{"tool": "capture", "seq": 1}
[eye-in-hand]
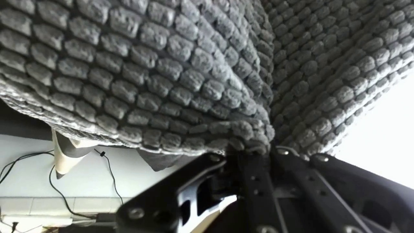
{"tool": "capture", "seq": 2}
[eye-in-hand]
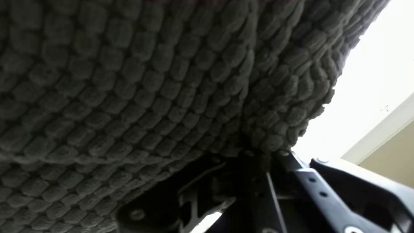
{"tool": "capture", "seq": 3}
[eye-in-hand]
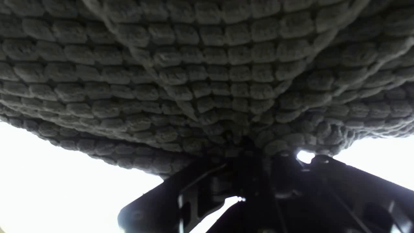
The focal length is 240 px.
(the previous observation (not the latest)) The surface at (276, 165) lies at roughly 12.0 centimetres from the camera.
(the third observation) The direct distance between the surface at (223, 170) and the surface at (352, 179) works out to 5.8 centimetres.
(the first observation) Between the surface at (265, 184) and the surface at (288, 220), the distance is 1.5 centimetres.
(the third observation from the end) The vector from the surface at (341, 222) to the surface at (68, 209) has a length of 125.6 centimetres.
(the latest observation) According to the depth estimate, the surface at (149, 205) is 8.8 centimetres from the camera.
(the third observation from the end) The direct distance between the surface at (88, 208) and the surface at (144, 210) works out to 120.5 centimetres.
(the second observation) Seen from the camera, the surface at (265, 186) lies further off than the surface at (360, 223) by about 2.0 centimetres.
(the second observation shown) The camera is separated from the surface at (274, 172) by 12.1 centimetres.
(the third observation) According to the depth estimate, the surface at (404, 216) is 8.8 centimetres from the camera.
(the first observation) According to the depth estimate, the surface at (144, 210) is 8.5 centimetres from the camera.
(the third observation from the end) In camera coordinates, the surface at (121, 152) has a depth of 117.2 centimetres.
